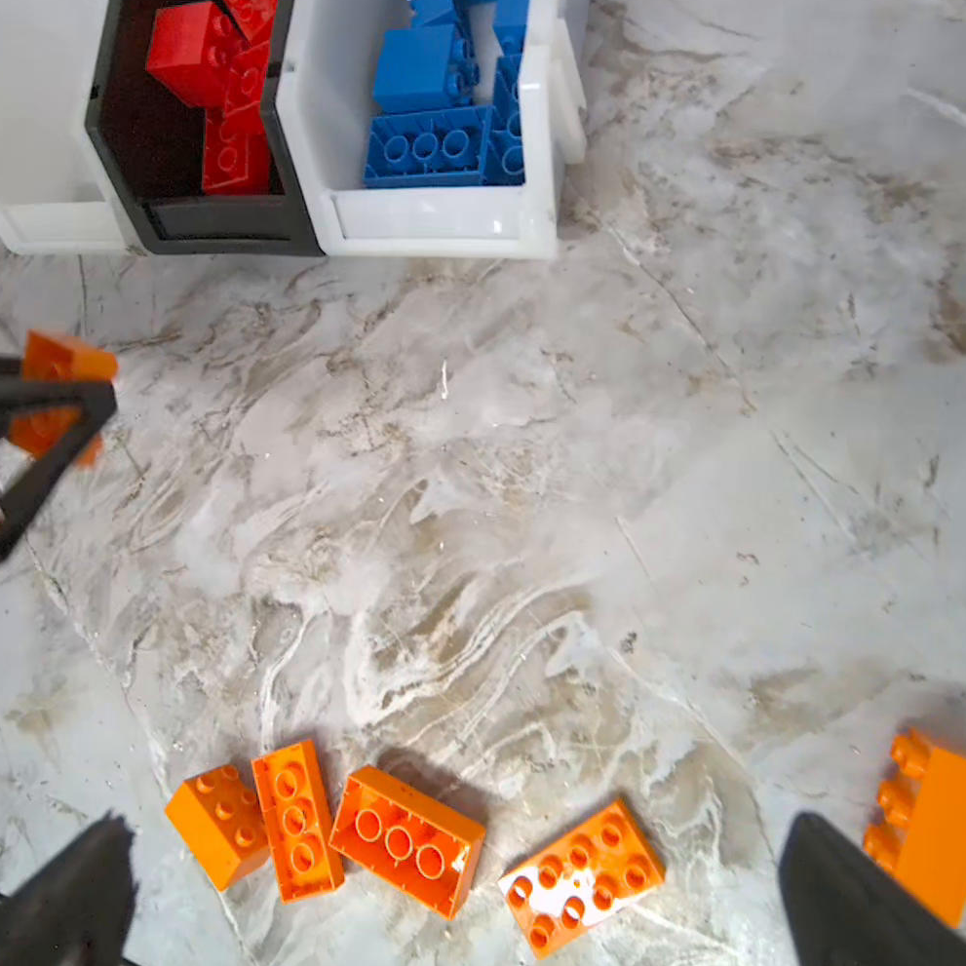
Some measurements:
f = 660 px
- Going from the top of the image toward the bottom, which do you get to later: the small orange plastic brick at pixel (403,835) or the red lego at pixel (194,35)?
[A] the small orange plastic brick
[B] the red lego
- A
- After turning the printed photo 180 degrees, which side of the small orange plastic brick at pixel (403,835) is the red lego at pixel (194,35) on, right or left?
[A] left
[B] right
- B
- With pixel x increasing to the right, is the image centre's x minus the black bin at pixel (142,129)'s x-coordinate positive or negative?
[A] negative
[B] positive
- B
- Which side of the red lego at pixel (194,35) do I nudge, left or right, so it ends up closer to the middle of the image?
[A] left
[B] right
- A
